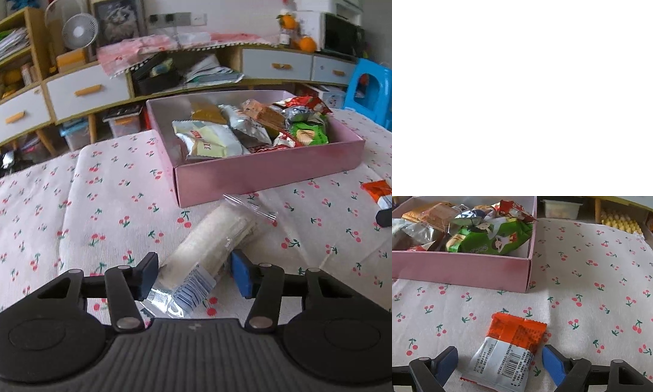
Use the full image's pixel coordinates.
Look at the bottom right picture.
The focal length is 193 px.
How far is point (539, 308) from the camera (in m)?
0.193
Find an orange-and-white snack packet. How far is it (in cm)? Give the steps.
Position in the image: (512, 346)
Edges: (481, 345), (531, 361)
Apparent size = sqrt((531 - 481)^2 + (361 - 345)^2) = 52 px
True size ≈ 4.3 cm
Depth = focal length * true size / apparent size = 193 * 4.3 / 52 = 16.0 cm
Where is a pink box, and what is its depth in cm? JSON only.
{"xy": [440, 267], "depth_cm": 20.1}
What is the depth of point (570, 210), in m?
0.951
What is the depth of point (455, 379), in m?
0.147
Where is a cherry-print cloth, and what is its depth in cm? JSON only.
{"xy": [615, 285], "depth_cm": 20.8}
